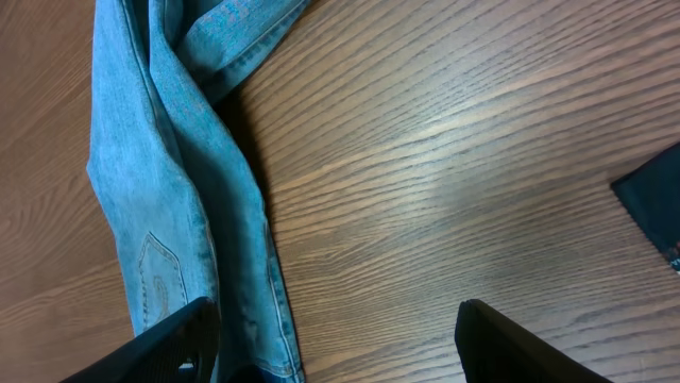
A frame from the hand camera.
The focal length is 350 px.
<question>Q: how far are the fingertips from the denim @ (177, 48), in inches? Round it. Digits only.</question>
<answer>10</answer>
